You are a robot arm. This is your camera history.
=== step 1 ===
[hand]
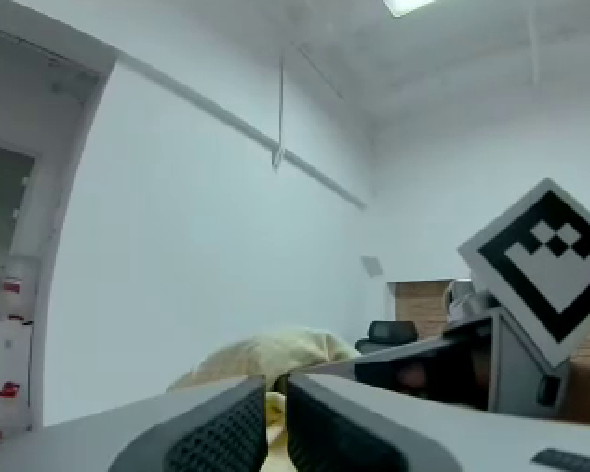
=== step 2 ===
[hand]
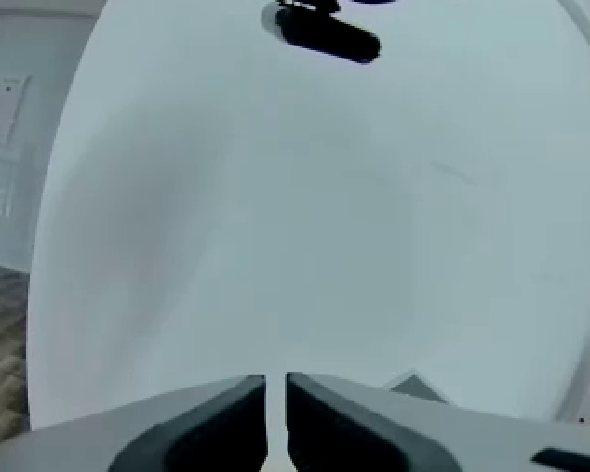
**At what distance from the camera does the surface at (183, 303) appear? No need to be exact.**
around 40 cm

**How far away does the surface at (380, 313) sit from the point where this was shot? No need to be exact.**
around 50 cm

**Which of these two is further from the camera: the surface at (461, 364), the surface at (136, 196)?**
the surface at (461, 364)

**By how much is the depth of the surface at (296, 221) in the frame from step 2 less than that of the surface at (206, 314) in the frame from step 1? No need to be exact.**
76 cm

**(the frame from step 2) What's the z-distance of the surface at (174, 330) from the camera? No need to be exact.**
around 40 cm

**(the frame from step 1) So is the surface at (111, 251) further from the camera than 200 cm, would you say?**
no

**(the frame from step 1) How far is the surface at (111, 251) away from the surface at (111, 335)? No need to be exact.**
around 31 cm

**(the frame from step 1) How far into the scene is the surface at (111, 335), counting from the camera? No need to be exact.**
around 87 cm

